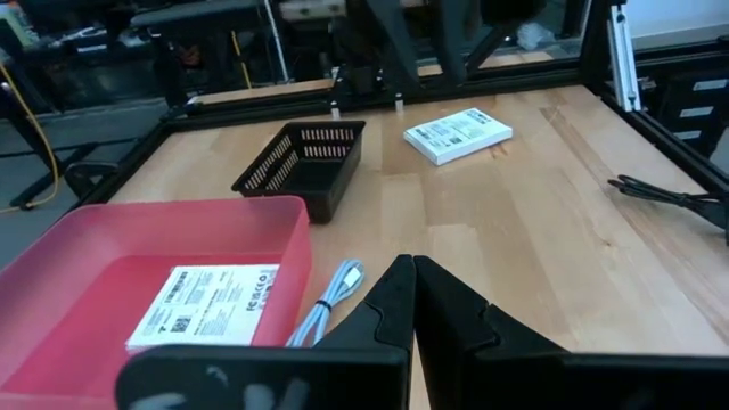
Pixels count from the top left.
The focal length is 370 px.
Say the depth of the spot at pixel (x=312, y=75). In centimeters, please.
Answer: 90.2 cm.
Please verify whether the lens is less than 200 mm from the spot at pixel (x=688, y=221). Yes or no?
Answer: No.
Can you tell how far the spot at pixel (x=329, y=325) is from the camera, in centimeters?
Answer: 30.3 cm.
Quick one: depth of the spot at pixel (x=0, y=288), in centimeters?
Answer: 30.6 cm.
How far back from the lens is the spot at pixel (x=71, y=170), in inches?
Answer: 20.9 in.
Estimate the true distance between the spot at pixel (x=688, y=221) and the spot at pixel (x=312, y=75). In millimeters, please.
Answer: 787 mm.
